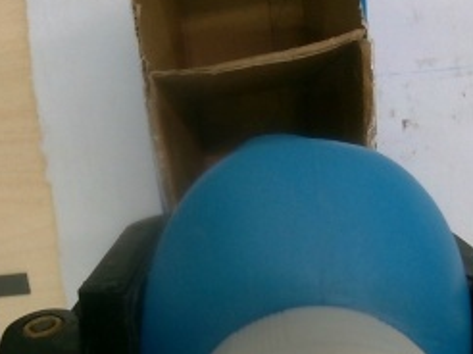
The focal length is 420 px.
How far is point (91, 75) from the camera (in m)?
0.347
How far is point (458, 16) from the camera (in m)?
0.329
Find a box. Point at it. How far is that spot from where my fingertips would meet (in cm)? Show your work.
Where the fingertips would meet: at (277, 246), depth: about 11.4 cm
Box: at (258, 58), depth: about 18.3 cm
Forward = object depth - fingertip depth = 18.3 - 11.4 = 6.9 cm
Right of the fingertips: about -0.2 cm
Down from the fingertips: about -7.8 cm
Straight-line distance = sqrt(forward^2 + right^2 + down^2) = sqrt(6.9^2 + (-0.2)^2 + (-7.8)^2) = 10.4 cm
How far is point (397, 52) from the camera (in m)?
0.334
